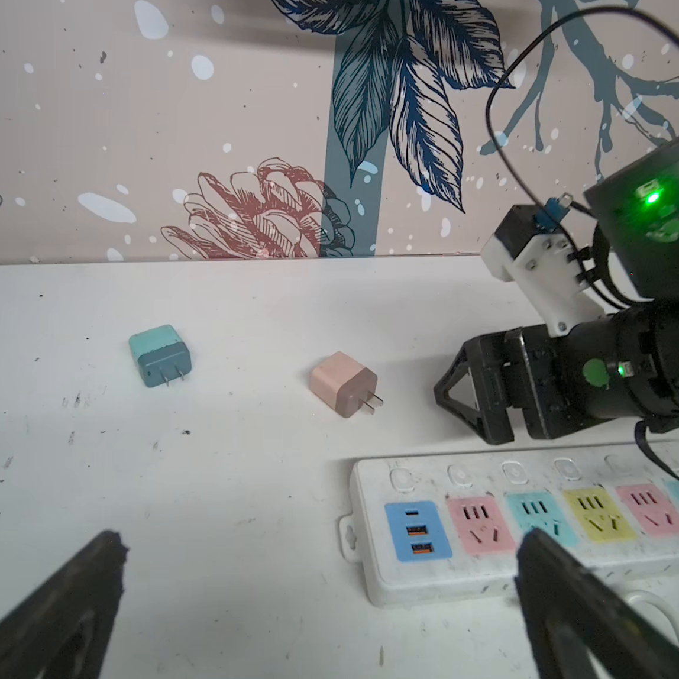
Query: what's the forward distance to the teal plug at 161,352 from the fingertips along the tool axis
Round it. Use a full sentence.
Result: The forward offset of the teal plug at 161,352 from the gripper's fingertips along the tool axis is 24 cm.
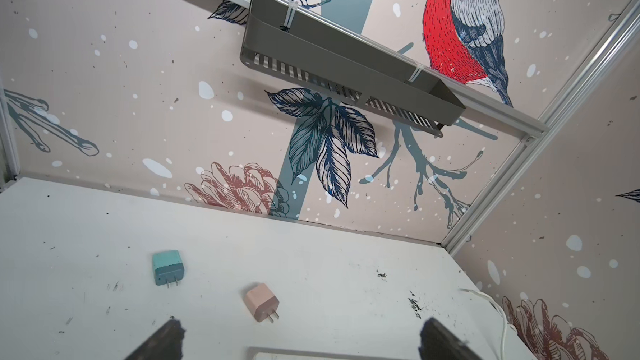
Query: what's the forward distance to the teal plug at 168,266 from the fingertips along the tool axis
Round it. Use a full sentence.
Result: The forward offset of the teal plug at 168,266 from the gripper's fingertips along the tool axis is 24 cm.
